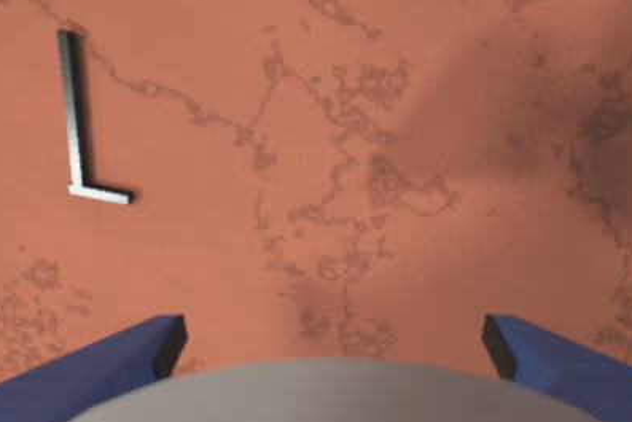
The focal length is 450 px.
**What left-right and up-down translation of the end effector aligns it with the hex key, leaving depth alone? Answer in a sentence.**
Translate 86 mm left and 36 mm up.

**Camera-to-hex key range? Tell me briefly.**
150 mm or so.

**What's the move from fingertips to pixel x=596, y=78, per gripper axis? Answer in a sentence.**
Pixel x=596, y=78 is 80 mm right, 51 mm up and 59 mm forward.

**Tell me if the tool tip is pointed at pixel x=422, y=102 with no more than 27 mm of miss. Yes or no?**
no

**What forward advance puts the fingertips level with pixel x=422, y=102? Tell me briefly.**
Close to 62 mm.

